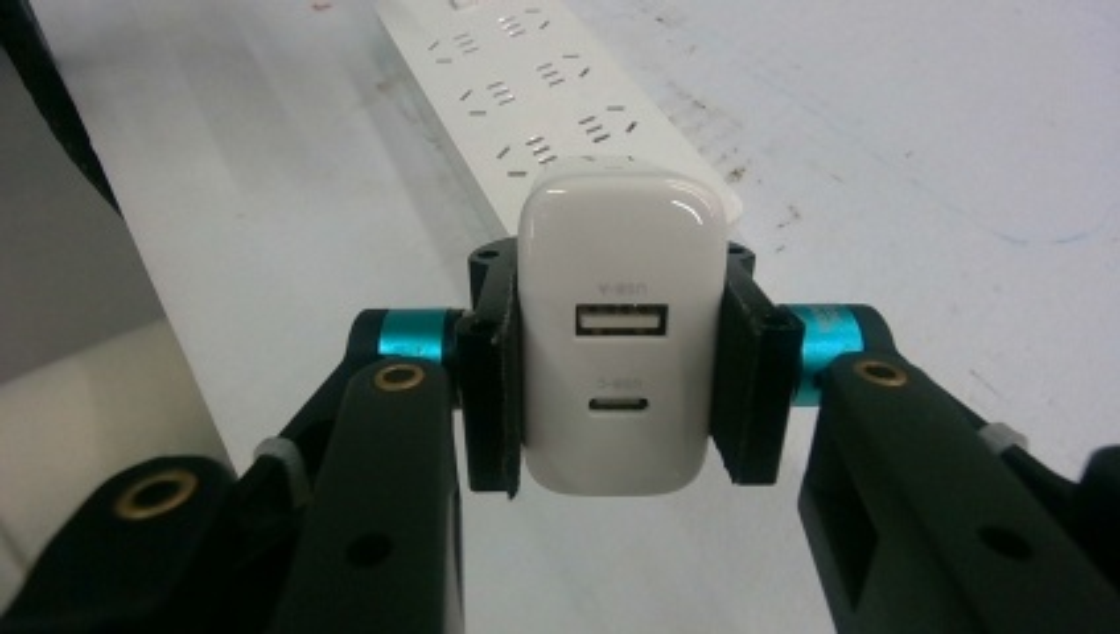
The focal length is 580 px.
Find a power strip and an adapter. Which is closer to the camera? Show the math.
Power strip: at (534, 99), depth ≈ 25.5 cm
Adapter: at (624, 225), depth ≈ 9.2 cm
Compare the depths: 9.2 < 25.5
Answer: adapter
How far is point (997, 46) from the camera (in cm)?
30.5
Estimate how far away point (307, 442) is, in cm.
7.4
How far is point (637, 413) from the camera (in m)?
0.101
